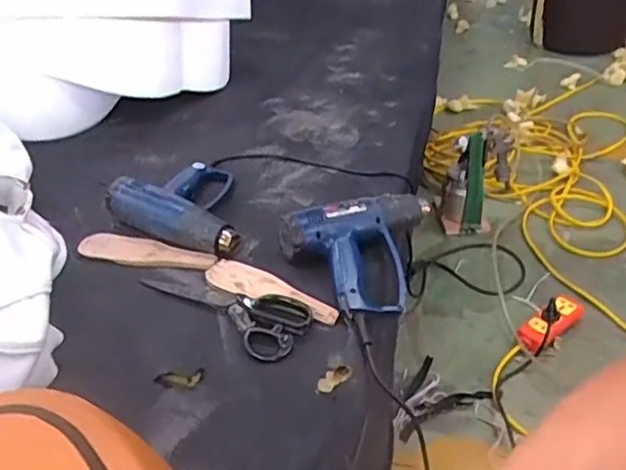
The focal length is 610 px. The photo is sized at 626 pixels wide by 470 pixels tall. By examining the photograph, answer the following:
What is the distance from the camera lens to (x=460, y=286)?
4.439ft

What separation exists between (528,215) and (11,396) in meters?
1.30

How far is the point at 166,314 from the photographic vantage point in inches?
34.07

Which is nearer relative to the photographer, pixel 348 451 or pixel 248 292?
pixel 348 451

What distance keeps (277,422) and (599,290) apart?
3.176ft

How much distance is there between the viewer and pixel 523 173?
1731 millimetres

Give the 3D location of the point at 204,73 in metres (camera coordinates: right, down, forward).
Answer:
(-0.266, -0.397, 1.491)

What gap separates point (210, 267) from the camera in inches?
36.13

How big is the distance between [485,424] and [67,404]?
77.7 centimetres

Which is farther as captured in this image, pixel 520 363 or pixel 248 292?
pixel 520 363

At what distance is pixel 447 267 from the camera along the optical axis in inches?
55.48

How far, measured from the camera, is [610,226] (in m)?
1.48

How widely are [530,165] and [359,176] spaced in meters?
0.81

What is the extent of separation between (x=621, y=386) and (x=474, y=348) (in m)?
0.96

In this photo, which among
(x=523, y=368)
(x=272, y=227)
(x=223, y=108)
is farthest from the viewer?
(x=223, y=108)

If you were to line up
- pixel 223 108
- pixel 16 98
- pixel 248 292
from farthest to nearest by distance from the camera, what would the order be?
1. pixel 223 108
2. pixel 16 98
3. pixel 248 292

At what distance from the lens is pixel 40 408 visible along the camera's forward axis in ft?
1.62

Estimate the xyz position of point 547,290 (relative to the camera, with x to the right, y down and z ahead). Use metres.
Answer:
(0.506, 0.120, 1.309)

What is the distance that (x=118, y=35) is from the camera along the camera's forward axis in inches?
54.11

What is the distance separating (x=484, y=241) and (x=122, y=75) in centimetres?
95.4

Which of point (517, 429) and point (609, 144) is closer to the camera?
point (517, 429)

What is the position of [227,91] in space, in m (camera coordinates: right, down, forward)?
(-0.215, -0.362, 1.529)

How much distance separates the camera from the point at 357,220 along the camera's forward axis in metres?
0.91
